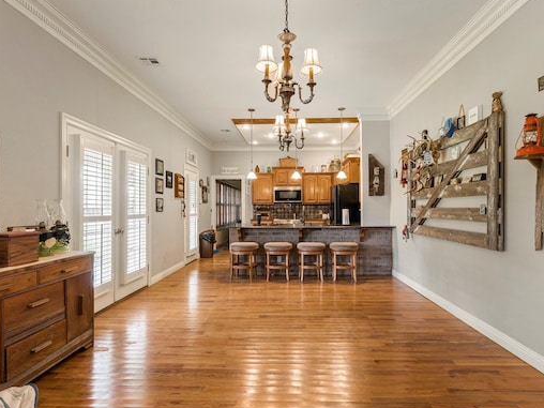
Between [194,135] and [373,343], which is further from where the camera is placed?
[194,135]

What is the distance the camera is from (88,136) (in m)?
3.44

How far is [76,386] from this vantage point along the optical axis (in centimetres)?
218

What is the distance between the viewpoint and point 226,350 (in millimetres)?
2638

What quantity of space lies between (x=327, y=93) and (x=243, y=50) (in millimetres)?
1743

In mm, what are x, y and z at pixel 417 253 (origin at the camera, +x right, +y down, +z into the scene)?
(2115, 717, 4327)

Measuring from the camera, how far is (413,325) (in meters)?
3.08

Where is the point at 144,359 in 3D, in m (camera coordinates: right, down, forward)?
(-1.04, 1.27, 2.54)

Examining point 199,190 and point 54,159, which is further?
point 199,190

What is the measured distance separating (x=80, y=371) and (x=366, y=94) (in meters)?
4.84

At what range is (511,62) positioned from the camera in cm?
246

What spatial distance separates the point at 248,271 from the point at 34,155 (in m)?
3.66

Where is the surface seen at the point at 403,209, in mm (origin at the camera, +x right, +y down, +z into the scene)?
(2146, 88, 4865)

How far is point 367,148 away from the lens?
216 inches

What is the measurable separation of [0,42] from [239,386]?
3111 millimetres

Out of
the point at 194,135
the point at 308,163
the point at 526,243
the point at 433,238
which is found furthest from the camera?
the point at 308,163

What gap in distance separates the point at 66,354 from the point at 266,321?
174 centimetres

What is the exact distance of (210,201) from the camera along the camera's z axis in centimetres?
847

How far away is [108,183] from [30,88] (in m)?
1.33

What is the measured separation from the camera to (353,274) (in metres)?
4.93

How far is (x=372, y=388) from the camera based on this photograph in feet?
6.65

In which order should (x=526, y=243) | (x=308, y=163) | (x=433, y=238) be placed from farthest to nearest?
(x=308, y=163), (x=433, y=238), (x=526, y=243)
